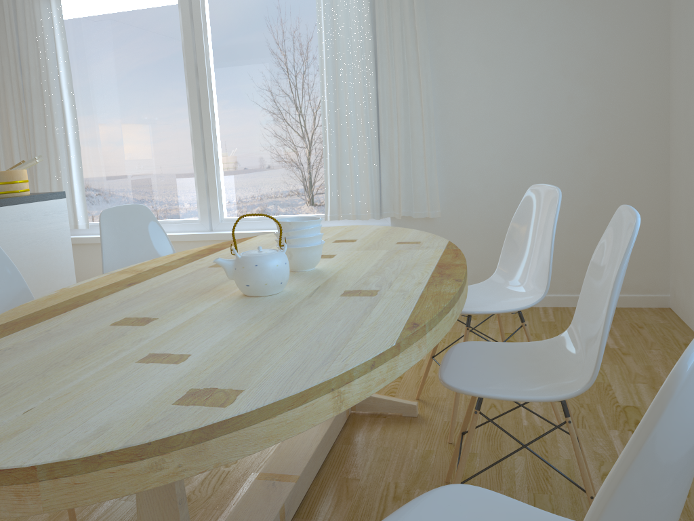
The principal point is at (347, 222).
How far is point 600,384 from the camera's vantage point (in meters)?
2.61

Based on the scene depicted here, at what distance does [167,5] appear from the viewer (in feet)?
14.2

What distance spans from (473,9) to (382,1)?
1.87ft

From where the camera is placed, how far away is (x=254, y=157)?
4319 mm

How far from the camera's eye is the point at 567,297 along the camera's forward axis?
12.5 feet

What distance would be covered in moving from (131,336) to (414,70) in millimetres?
2946

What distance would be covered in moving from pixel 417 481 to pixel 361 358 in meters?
1.11

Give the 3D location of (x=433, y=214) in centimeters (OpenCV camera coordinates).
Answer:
(56, -6, 387)

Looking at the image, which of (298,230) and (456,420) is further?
(456,420)

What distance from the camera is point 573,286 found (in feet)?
12.5

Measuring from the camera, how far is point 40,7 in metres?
4.39

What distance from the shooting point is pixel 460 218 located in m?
3.92

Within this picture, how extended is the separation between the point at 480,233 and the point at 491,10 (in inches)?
54.9

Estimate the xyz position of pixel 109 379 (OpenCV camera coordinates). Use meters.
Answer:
(-0.40, 0.27, 1.02)

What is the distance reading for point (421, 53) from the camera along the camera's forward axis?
376cm

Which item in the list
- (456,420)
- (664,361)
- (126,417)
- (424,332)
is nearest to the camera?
(126,417)

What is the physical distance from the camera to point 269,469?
6.24 feet

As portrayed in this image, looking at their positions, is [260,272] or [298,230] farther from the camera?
[298,230]

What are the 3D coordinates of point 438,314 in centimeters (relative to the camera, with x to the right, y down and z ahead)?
(20, 20, 130)

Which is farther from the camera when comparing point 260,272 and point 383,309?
point 260,272

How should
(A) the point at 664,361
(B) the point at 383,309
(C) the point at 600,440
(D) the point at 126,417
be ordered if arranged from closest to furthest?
(D) the point at 126,417, (B) the point at 383,309, (C) the point at 600,440, (A) the point at 664,361

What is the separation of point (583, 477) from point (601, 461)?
0.62 meters

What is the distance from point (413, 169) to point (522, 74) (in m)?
0.89
